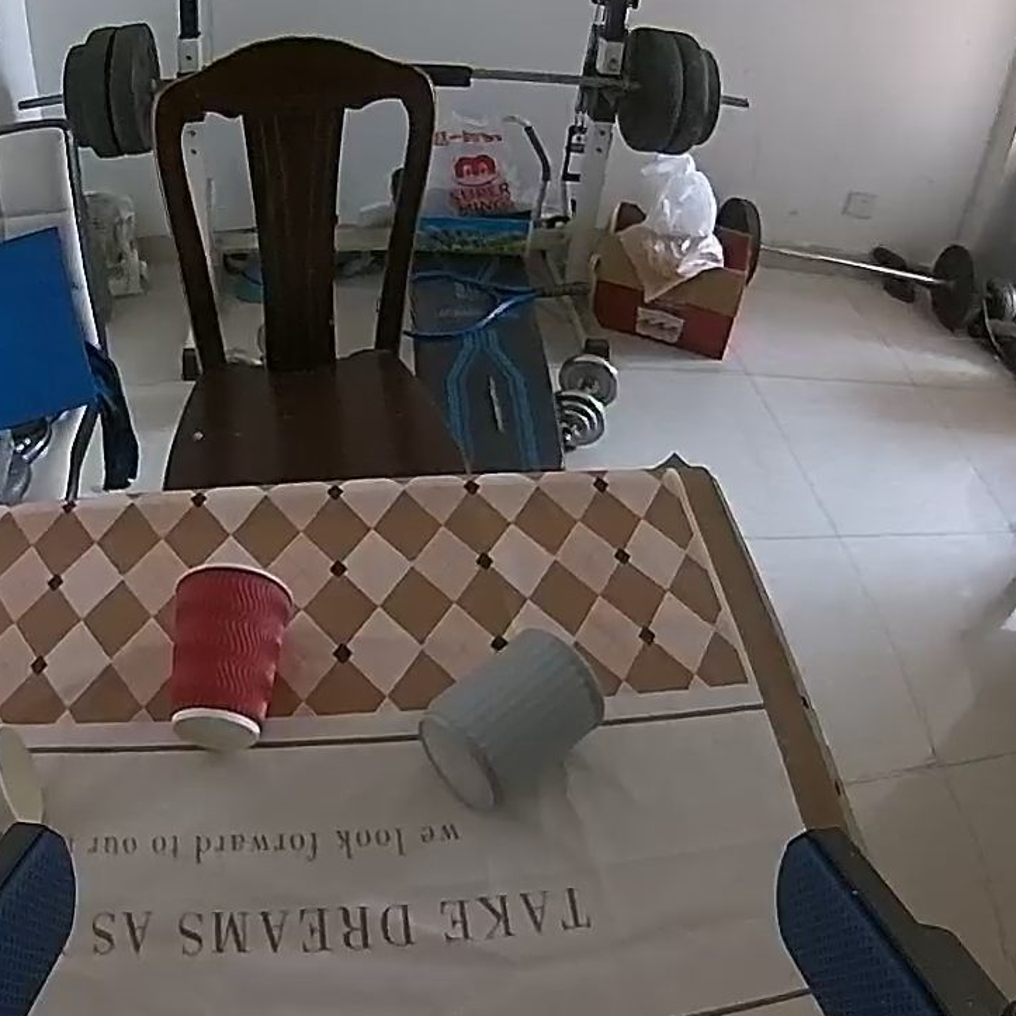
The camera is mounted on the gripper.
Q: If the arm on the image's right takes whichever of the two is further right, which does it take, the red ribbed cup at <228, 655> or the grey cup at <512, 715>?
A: The grey cup
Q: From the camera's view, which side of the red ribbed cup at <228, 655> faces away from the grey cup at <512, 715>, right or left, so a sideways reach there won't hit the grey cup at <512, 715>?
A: Left
